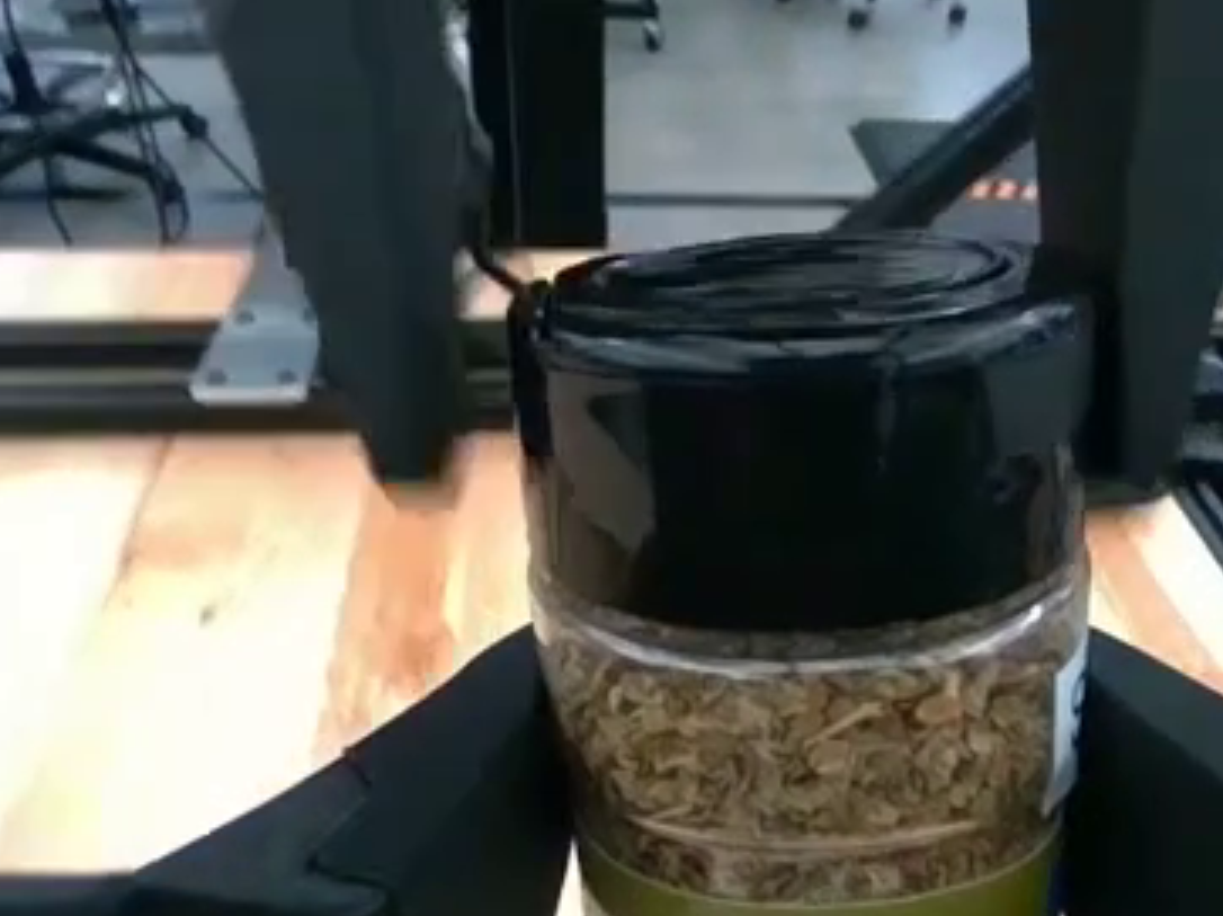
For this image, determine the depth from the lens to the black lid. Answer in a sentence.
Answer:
Along the camera's viewing axis, the black lid is 67 millimetres out.
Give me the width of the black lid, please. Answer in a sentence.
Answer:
A grasp on the black lid requires a jaw opening of about 38 millimetres.
